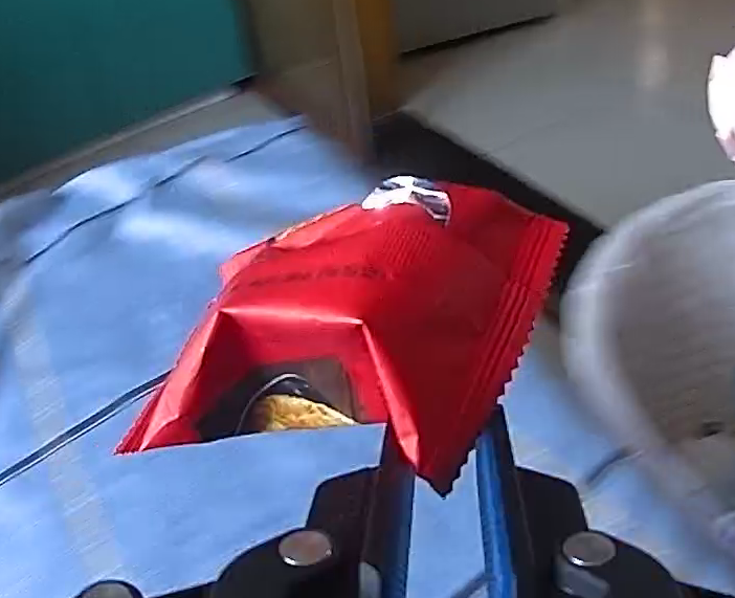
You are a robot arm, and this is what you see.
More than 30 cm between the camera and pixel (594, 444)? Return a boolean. False
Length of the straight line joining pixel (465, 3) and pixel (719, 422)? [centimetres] 167.5 cm
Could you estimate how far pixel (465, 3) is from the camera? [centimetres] 177.7 cm
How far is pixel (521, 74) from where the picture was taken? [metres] 1.665 m
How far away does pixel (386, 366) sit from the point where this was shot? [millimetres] 102 mm
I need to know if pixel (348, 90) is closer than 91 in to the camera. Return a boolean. True
